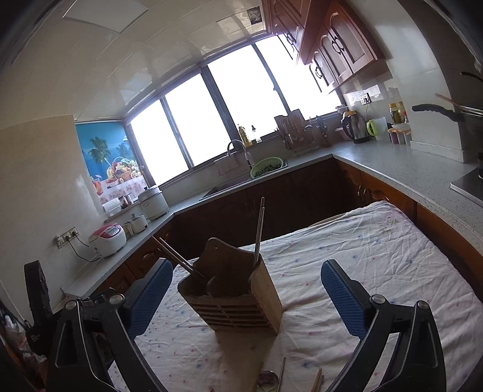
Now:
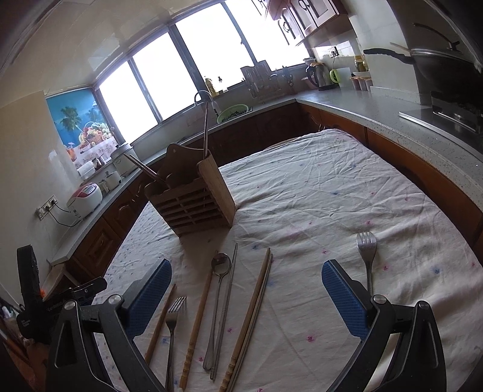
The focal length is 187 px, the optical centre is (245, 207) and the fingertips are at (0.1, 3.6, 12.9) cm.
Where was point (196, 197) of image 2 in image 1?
[242, 310]
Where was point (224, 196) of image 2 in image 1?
[273, 304]
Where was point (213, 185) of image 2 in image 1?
[265, 300]
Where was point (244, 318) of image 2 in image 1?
out of view
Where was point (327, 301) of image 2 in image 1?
out of view
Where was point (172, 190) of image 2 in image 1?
[214, 298]
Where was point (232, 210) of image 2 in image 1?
[279, 315]
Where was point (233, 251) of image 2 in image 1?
[281, 366]
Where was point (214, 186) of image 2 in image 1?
[265, 300]
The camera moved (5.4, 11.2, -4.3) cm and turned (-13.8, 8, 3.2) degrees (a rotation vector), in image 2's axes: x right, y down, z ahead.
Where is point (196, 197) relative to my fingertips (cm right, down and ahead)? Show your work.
Same point in image 1: (242, 310)
Lens distortion: too large to triangulate
Estimated depth ≈ 32.9 cm
Right of the camera ≈ -8.9 cm
Down from the camera ≈ -1.6 cm
From the fingertips = (right, down, depth) − fingertips = (-8.9, -1.6, 32.9) − (0.1, 3.6, 12.9) = (-9.0, -5.2, 20.0) cm
Is that point where the fingertips would close? no
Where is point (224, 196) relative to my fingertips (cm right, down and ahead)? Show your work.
Same point in image 1: (273, 304)
Lens distortion: too large to triangulate
Estimated depth ≈ 35.9 cm
Right of the camera = (x − centre x) × depth / focal length = (224 − 245) × 35.9 / 187 = -4.0 cm
Down from the camera = (y − centre y) × depth / focal length = (196 − 207) × 35.9 / 187 = -2.1 cm
From the fingertips = (right, down, depth) − fingertips = (-4.0, -2.1, 35.9) − (0.1, 3.6, 12.9) = (-4.1, -5.7, 23.0) cm
Is that point where the fingertips would close? no
